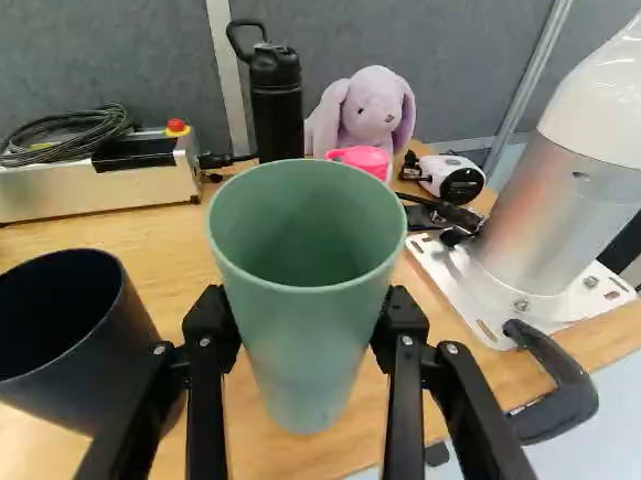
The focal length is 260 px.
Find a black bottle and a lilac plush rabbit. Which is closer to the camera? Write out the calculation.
Black bottle: at (274, 65), depth ≈ 31.5 cm
Lilac plush rabbit: at (367, 109), depth ≈ 44.9 cm
Comparison: 31.5 < 44.9
Answer: black bottle
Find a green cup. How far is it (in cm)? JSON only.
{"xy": [306, 234], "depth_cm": 14.6}
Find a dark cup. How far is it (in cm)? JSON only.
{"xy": [51, 339], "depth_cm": 18.4}
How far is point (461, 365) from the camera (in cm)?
10.9
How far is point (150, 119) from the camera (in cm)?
57.7
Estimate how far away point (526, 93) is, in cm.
79.0
